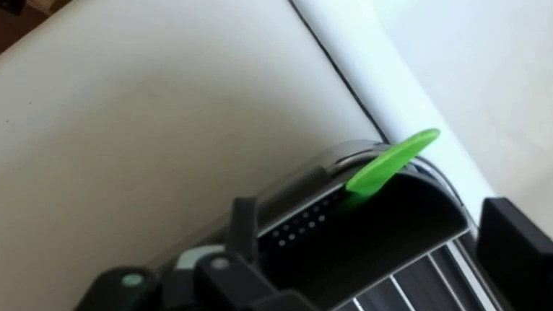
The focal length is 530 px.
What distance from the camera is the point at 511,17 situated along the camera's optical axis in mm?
588

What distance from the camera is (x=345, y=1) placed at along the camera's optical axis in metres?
0.384

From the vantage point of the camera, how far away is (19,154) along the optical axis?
0.406 metres

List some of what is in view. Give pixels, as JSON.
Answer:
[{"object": "green knife", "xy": [389, 167]}]

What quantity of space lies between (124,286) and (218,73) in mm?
306

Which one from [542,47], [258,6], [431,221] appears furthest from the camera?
[542,47]

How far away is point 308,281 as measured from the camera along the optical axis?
0.292m

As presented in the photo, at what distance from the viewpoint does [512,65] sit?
0.598 meters

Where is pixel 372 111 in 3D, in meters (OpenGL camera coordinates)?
(0.072, 0.033, -0.400)

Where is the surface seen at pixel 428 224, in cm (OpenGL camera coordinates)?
(7.8, -3.6, -27.3)

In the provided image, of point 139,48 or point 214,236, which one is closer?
point 214,236

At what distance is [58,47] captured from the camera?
397 mm

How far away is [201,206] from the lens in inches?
16.29

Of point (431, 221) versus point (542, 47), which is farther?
point (542, 47)

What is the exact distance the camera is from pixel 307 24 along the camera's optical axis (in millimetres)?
397

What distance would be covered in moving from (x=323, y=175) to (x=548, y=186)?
0.447 m

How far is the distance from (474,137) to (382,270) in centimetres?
39.1

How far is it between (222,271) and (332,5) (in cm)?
30.3
